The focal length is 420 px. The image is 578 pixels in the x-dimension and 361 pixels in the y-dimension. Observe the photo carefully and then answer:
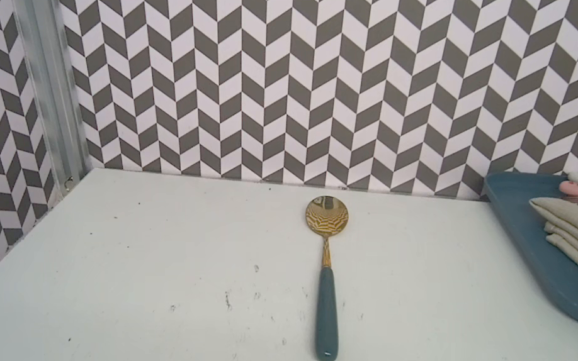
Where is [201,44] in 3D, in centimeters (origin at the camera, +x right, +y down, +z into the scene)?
(-9.3, -13.3, 44.1)

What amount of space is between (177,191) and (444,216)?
276 millimetres

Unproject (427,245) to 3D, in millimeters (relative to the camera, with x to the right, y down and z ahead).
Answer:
(123, 57, 403)

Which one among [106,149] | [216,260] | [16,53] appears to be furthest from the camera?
[106,149]

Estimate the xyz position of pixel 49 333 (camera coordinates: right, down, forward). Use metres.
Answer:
(-0.171, 0.103, 0.278)

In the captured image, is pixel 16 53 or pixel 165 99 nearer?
pixel 16 53

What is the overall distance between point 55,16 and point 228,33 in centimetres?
18.0

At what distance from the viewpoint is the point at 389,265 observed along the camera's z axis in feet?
1.222

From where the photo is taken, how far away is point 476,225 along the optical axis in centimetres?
44.5

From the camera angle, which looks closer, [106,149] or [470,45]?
[470,45]

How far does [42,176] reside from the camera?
44.7 cm

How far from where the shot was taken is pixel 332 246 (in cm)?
38.8

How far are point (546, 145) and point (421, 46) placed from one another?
16.8 centimetres

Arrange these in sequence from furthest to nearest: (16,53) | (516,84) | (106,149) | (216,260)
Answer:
1. (106,149)
2. (516,84)
3. (16,53)
4. (216,260)

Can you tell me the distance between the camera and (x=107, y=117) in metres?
0.478

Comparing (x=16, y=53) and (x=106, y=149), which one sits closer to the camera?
(x=16, y=53)

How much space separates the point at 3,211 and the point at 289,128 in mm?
311

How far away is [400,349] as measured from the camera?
29.5 centimetres

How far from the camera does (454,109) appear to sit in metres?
0.461

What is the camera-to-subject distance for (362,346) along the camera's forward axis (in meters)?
0.293

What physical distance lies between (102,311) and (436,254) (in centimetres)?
28.6

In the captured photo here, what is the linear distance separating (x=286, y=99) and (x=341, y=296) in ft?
0.701

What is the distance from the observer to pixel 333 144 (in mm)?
479
